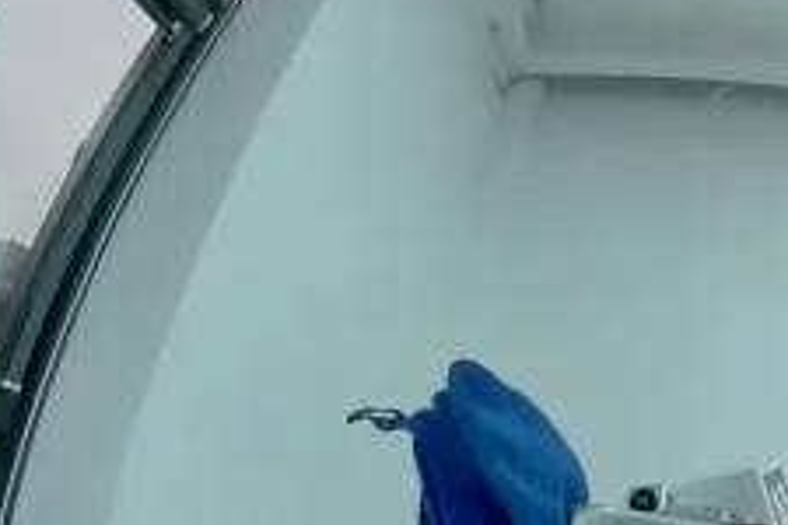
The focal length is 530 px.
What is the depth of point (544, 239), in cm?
168.1
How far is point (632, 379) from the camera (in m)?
1.457
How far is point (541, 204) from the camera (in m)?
1.731
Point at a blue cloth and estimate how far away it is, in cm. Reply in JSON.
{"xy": [495, 474], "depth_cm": 18.6}
